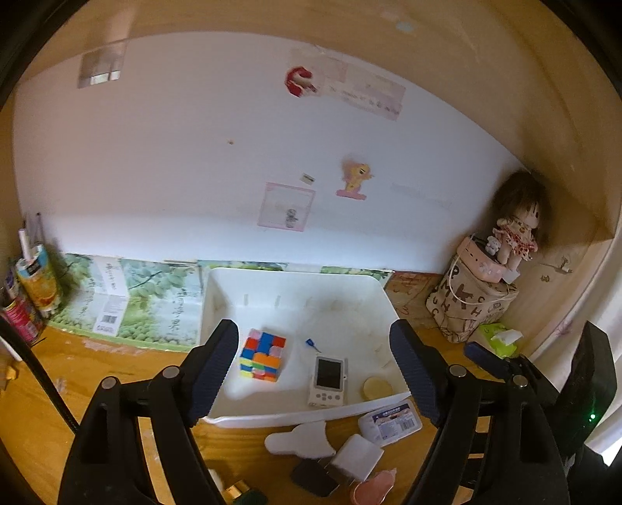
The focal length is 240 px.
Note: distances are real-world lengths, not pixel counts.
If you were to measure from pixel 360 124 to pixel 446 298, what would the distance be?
0.423 meters

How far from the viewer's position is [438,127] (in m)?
0.301

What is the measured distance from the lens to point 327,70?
230 mm

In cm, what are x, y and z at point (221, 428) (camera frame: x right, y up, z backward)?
(-12.1, -22.6, -24.4)

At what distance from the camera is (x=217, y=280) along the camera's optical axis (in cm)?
37.9

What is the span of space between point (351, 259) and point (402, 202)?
0.449 feet

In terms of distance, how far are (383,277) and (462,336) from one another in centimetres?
25.2

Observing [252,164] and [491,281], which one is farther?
[491,281]

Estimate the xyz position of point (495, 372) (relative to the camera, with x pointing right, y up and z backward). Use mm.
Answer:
(174, -107, -156)

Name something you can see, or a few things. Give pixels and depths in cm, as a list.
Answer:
- white bin (296,282): 42.1 cm

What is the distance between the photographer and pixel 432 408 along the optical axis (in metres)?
0.064

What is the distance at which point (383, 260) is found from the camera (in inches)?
17.67

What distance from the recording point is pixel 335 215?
0.366m

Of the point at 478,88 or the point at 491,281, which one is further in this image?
the point at 491,281

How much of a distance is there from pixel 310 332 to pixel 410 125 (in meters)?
0.386

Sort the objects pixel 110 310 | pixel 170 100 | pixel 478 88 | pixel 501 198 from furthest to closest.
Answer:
pixel 501 198, pixel 110 310, pixel 478 88, pixel 170 100

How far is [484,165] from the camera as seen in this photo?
1.177ft

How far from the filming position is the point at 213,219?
32.3 cm
